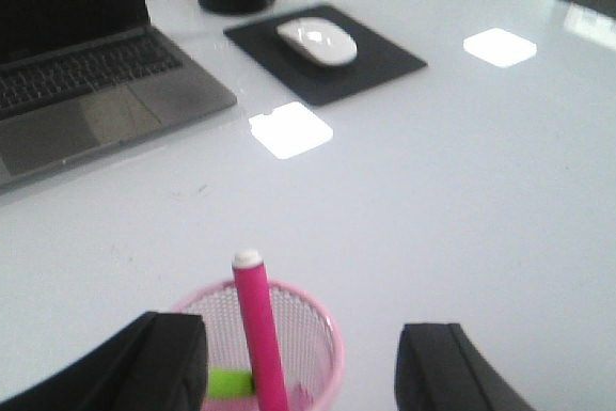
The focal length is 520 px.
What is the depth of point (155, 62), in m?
0.565
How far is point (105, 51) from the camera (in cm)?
57.8
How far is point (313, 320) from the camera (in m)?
0.247
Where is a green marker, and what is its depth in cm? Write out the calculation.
Position in the image: (227, 383)
Edges: (230, 369), (230, 397)
Apparent span = 397 - 369 = 28 px
Physical span ≈ 1.3 cm
Distance from the camera = focal length × physical span / apparent span = 520 × 1.3 / 28 = 24.1 cm
